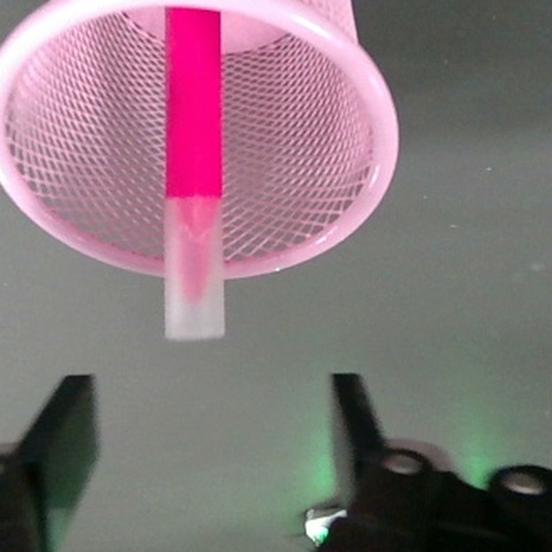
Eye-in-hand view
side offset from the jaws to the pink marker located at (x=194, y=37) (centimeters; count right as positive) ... -0.4
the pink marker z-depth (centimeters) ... 15.8
